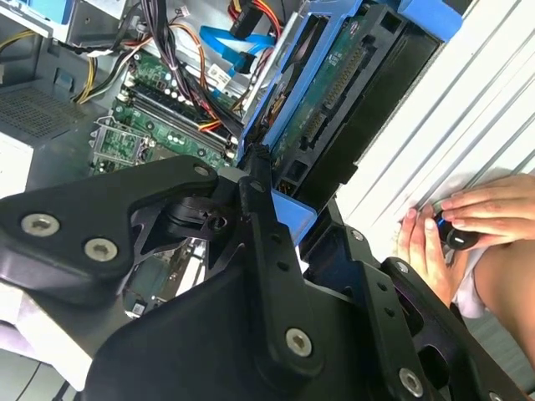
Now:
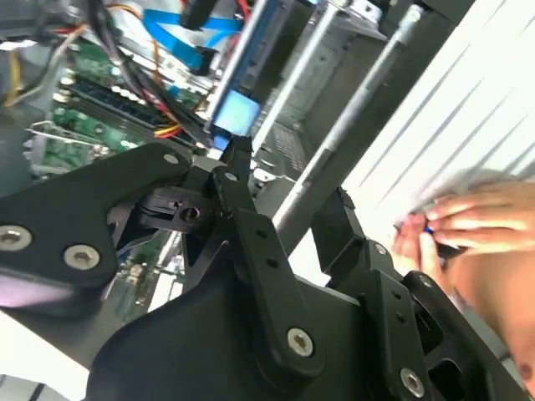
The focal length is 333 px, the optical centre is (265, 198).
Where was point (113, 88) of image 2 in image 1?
[165, 90]
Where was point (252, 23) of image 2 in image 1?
[284, 36]
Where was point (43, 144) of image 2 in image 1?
[104, 135]
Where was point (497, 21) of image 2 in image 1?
[497, 37]
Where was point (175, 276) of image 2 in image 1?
[202, 260]
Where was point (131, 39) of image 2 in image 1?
[183, 52]
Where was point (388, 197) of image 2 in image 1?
[400, 195]
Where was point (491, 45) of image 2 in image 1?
[493, 58]
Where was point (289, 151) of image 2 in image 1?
hidden
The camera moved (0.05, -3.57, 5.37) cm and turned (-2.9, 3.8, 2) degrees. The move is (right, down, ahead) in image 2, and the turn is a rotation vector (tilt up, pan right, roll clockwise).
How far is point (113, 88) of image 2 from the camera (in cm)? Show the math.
Match in image 1: (165, 90)
Lens distortion: small
Without the rotation = (165, 90) rotated by (2.9, -3.8, -2) degrees = (134, 72)
Disparity in x = 134 - 113 = 21 px
Pixels from centre = 134 - 265 = -131 px
Depth = (focal length · move right - pixels from centre · move ahead) / disparity = (333 · 0.05 - (-131) · 5.37) / 21 = (16.65 - (-703.47)) / 21 = 720.12 / 21 = 34.3 cm
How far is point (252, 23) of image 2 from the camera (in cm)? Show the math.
Match in image 1: (284, 36)
Lens distortion: small
Without the rotation = (284, 36) rotated by (2.9, -3.8, -2) degrees = (256, 15)
Disparity in y = 15 - 23 = -8 px, too small to triangulate
Estimated depth ≈ 20.3 cm
